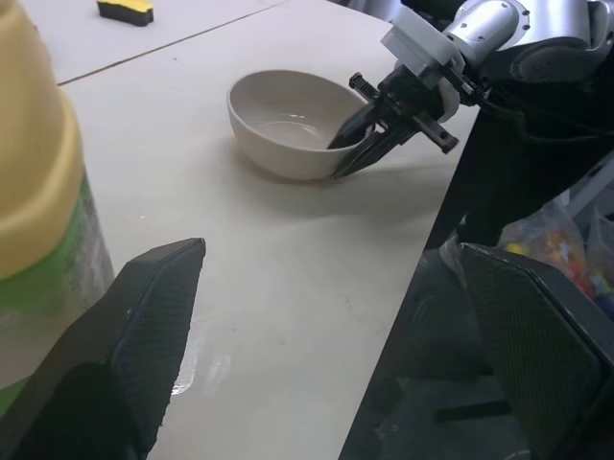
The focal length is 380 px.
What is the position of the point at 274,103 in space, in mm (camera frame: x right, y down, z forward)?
(-31, -124, 368)

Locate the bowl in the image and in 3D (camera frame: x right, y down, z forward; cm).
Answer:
[289,126], at (-1.7, -10.4, 37.3)

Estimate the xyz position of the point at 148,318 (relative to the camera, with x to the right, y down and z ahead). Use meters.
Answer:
(-0.027, 0.015, 0.065)

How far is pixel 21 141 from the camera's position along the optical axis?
0.244ft

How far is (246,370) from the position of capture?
0.707 ft

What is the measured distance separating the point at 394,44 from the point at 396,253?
153 millimetres

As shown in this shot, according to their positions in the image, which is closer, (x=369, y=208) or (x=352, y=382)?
(x=352, y=382)

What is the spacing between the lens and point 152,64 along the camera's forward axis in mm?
415

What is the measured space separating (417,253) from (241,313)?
0.146 metres

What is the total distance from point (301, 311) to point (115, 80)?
312 mm

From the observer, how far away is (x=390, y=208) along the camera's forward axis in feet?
1.072

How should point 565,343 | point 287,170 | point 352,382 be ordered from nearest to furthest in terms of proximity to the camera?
point 565,343
point 352,382
point 287,170

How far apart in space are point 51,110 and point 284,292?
18.8cm

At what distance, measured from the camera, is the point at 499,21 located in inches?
10.83

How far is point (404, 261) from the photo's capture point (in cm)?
29.1

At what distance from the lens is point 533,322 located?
7.0 cm

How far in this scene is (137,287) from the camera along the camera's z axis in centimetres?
6.8

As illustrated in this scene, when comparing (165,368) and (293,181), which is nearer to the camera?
(165,368)
